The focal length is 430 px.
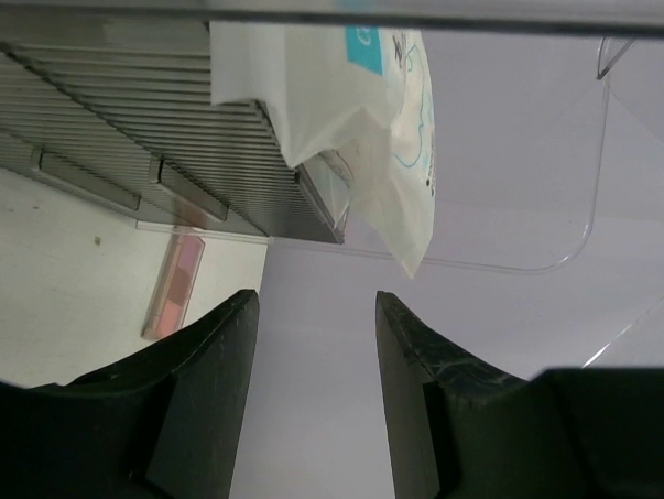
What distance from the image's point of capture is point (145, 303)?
1.153ft

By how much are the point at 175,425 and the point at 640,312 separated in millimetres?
778

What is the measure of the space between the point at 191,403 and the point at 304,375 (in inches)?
25.02

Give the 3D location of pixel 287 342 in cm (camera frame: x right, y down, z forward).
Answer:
(-7.2, 15.2, 70.9)

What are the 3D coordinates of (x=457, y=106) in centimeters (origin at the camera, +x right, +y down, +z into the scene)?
(13.2, -15.1, 45.5)

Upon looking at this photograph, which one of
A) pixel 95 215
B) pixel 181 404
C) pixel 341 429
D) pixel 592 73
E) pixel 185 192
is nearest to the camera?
pixel 181 404

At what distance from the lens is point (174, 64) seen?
0.280 feet

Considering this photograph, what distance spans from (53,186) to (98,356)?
0.124m

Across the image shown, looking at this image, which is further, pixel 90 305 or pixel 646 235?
pixel 646 235

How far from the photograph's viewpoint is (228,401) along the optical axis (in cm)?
11.0

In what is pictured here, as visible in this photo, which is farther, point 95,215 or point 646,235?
point 646,235

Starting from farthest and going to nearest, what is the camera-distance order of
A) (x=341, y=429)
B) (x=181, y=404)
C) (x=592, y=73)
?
(x=341, y=429)
(x=592, y=73)
(x=181, y=404)

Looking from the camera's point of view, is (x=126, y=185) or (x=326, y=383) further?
(x=326, y=383)

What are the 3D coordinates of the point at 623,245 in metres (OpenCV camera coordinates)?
(0.468, -0.007, 0.688)

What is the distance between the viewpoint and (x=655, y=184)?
55.9 centimetres

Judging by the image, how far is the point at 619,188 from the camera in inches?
23.48

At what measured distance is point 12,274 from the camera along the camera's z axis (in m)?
0.223

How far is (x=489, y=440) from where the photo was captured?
0.049 m

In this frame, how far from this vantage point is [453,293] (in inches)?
27.68

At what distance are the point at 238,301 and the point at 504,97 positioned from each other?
0.395 m

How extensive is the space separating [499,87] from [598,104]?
0.095 m

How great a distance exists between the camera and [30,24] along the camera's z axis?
0.078 metres

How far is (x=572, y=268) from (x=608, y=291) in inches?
2.49
